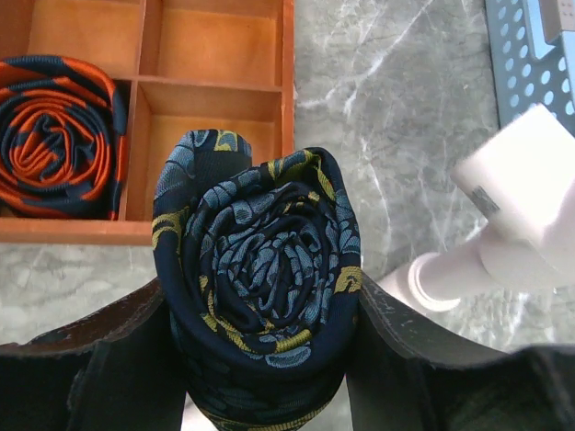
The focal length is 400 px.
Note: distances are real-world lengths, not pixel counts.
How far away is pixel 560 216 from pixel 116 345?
124 mm

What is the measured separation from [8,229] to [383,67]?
26.7 centimetres

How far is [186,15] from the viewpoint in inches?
11.22

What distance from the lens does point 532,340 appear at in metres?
0.277

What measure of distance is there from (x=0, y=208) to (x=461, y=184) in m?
0.240

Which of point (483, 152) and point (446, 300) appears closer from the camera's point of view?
point (483, 152)

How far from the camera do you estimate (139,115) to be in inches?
9.02

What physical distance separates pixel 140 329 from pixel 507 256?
12.9cm

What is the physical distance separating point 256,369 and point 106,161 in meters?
0.157

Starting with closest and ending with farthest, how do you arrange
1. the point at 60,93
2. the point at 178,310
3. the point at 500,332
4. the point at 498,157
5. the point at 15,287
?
the point at 178,310
the point at 498,157
the point at 60,93
the point at 15,287
the point at 500,332

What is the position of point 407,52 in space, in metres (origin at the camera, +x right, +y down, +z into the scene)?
(0.094, -0.127, 0.311)

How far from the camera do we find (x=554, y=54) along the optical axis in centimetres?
24.7

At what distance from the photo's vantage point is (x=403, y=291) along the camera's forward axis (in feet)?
0.764

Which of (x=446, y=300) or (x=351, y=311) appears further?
(x=446, y=300)

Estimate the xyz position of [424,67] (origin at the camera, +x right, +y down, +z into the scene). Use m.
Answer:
(0.107, -0.116, 0.310)

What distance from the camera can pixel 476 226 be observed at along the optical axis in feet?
0.947

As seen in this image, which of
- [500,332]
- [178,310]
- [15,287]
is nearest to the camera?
[178,310]

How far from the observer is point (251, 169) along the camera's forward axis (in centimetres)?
13.0

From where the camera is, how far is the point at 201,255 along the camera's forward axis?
11.2cm

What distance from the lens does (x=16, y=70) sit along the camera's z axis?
20.3 centimetres

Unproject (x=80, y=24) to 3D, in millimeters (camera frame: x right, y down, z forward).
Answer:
(-142, -131, 272)

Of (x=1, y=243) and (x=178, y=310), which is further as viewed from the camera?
(x=1, y=243)

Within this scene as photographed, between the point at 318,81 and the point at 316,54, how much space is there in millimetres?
22
